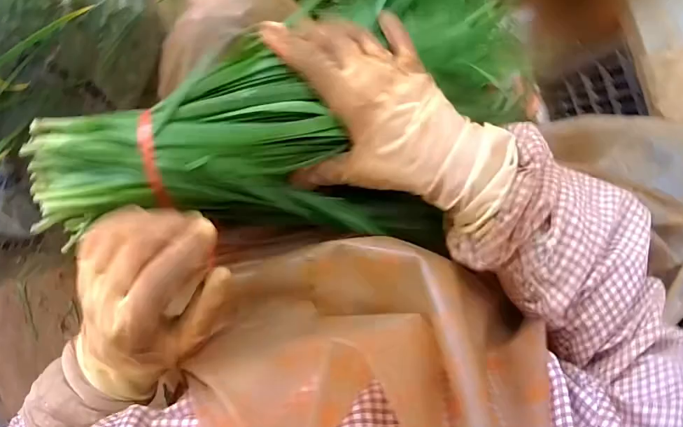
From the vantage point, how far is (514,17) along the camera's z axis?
633 millimetres

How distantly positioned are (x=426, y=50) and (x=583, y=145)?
202 millimetres

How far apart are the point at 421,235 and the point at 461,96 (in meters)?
0.11

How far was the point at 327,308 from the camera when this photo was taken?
29.9 centimetres

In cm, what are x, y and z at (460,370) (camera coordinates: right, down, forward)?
(6.2, 7.9, 20.1)

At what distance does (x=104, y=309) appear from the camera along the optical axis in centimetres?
21.2

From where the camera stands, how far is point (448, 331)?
0.22 m

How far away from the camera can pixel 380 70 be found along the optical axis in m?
0.27

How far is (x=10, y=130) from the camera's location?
0.35 meters

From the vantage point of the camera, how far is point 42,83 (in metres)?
0.39

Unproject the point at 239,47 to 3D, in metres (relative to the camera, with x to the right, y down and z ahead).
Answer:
(-0.076, -0.126, 0.302)

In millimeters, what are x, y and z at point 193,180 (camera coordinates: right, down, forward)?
(-95, -20, 263)

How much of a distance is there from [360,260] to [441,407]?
0.11 m

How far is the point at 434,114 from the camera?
26.3 centimetres

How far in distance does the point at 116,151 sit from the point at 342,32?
17.6 cm

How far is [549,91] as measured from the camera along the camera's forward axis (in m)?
0.64
